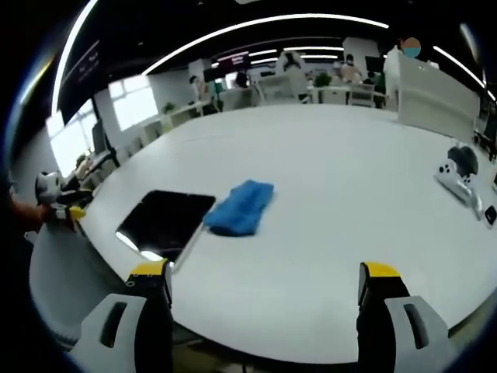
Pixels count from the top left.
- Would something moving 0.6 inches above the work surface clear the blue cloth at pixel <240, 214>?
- Nope
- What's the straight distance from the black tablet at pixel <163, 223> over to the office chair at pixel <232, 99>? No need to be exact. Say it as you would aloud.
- Eighty-nine inches
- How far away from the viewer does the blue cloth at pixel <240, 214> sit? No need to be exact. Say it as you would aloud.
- Nine inches
